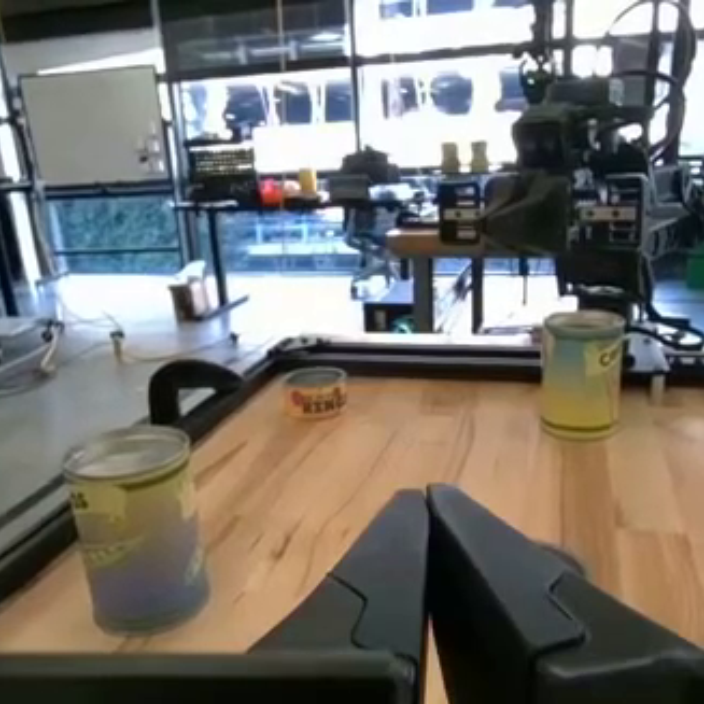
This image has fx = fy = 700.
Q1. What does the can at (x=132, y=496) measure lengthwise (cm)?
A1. Probably 11.3 centimeters.

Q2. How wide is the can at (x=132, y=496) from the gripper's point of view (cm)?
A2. Probably around 6.3 centimeters.

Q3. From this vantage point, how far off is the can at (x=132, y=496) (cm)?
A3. Somewhere near 36.0 centimeters.

